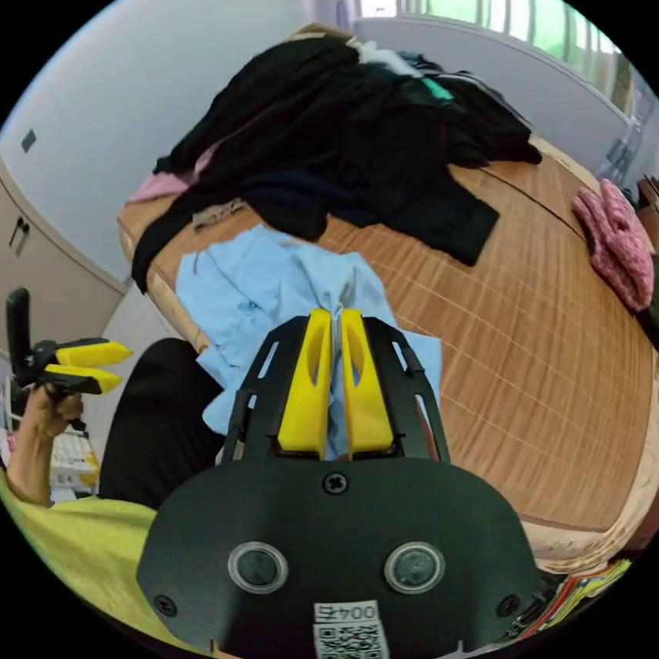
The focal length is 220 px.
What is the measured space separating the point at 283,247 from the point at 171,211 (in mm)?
429

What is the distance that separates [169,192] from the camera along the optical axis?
0.503 m

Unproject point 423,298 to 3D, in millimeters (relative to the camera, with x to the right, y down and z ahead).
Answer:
(139, -45, 296)

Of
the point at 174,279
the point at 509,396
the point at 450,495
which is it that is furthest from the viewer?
the point at 174,279

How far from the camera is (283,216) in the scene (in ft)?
1.202

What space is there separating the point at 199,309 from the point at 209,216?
0.266 m

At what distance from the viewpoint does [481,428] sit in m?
0.225

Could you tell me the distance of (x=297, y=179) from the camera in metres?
0.346

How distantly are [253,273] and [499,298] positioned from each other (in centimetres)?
39.8

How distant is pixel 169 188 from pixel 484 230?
34.95 inches

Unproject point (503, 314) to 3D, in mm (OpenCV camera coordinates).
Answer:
(272, -21, 270)

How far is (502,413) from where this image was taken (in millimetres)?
226

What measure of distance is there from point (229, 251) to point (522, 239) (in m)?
0.576

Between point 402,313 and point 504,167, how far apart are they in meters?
0.609

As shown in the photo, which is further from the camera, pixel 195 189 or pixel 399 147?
pixel 195 189

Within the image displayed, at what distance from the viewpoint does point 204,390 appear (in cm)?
31.1

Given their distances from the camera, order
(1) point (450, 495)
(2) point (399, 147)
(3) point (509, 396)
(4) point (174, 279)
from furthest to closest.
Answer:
(4) point (174, 279)
(2) point (399, 147)
(3) point (509, 396)
(1) point (450, 495)

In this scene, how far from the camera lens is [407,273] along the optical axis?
1.025 feet

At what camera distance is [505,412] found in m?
0.225

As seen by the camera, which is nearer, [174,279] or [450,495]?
[450,495]

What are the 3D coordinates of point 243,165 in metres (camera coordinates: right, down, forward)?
(-0.181, -0.330, 0.343)

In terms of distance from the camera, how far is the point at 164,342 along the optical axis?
1.049ft

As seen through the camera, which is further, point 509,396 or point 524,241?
point 524,241
